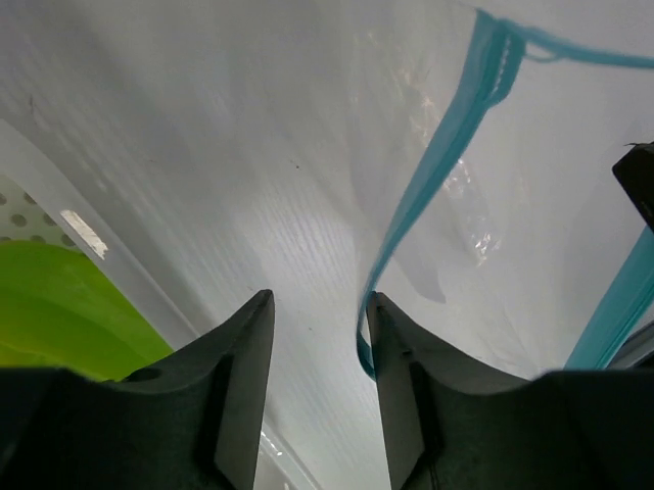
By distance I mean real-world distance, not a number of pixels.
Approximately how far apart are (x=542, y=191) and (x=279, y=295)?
20.5cm

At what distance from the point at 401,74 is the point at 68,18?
6.22 inches

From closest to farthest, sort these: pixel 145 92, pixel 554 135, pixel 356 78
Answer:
1. pixel 145 92
2. pixel 356 78
3. pixel 554 135

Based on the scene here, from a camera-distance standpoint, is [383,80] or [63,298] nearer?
[63,298]

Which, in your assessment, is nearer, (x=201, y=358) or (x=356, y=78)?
(x=201, y=358)

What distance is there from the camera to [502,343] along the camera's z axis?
1.105 ft

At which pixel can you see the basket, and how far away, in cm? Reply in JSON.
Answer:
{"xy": [15, 204], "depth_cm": 17.5}

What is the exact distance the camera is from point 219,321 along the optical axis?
23.5 centimetres

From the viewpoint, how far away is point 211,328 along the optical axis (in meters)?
0.233

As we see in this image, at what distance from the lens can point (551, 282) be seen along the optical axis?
0.331 meters

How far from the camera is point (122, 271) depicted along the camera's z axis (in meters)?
0.200

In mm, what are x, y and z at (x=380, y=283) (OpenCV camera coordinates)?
(35, 23, 267)

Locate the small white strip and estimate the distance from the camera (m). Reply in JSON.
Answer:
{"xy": [83, 233], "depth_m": 0.188}

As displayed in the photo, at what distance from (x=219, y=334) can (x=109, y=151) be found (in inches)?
5.16

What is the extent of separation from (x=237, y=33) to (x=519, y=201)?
0.712 ft

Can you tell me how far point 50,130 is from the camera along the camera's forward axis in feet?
0.567

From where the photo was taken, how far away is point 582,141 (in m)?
0.287

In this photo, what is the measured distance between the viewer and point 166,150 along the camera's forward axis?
0.631ft

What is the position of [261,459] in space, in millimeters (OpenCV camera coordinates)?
(-48, 149, 279)
